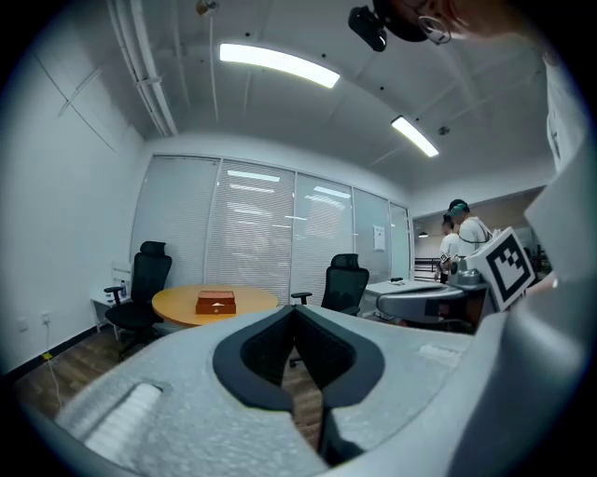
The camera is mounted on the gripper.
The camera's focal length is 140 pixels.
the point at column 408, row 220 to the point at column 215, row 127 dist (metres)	4.7
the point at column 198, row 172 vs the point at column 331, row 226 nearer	point at column 198, row 172
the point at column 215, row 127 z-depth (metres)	1.7
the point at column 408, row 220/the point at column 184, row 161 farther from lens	point at column 408, row 220
